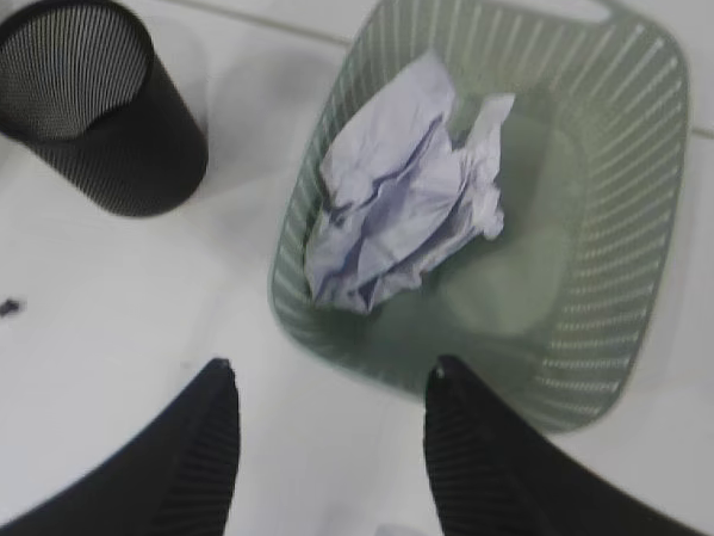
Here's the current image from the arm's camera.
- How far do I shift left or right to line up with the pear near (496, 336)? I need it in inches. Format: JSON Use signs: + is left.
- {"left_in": null}
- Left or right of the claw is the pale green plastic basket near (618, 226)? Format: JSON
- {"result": "right"}
